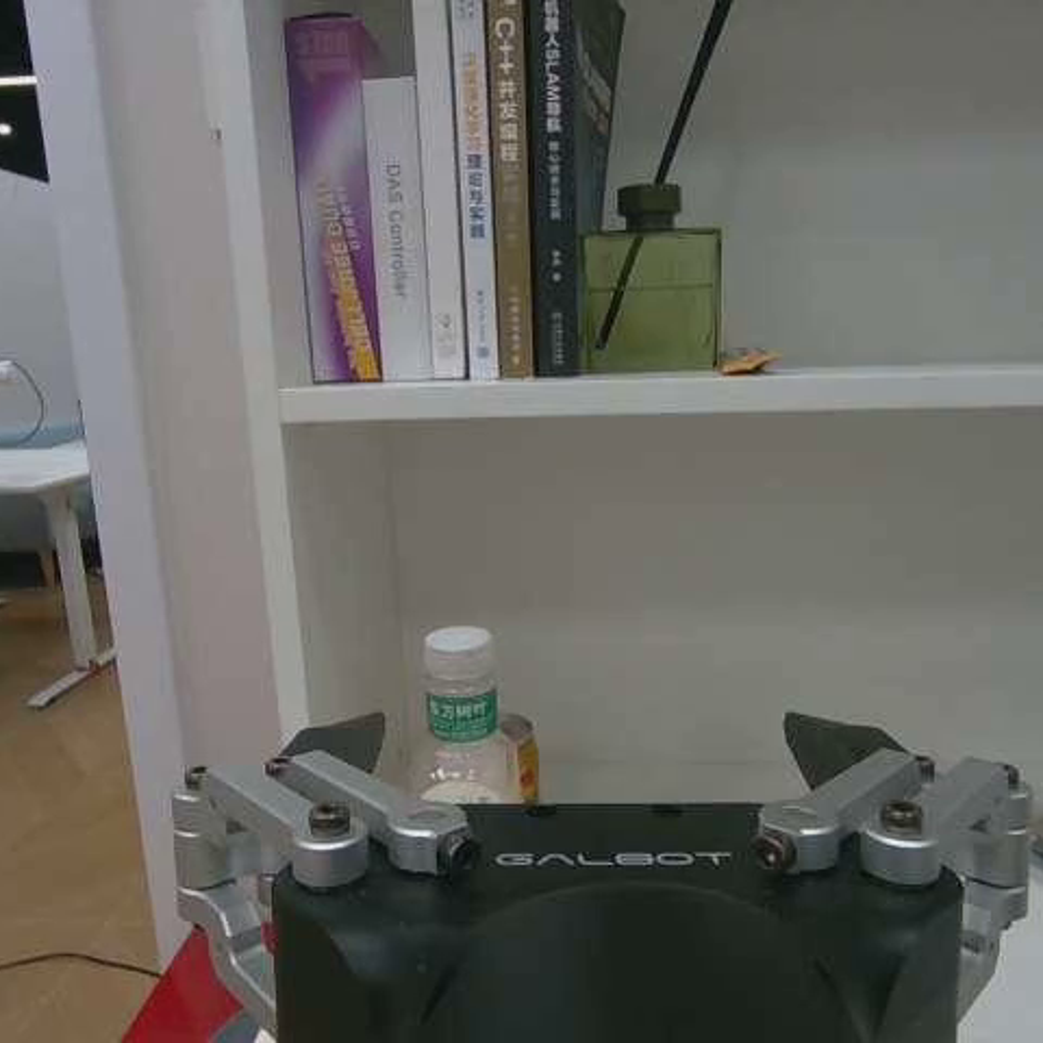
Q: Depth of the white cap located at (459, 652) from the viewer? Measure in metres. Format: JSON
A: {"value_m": 0.478}
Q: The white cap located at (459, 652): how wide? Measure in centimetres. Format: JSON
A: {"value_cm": 3.9}
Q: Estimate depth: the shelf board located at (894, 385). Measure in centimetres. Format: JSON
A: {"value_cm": 44.3}
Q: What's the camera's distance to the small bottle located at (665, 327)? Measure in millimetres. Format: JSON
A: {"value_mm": 553}
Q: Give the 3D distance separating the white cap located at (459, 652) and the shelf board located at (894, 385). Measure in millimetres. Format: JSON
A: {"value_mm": 273}
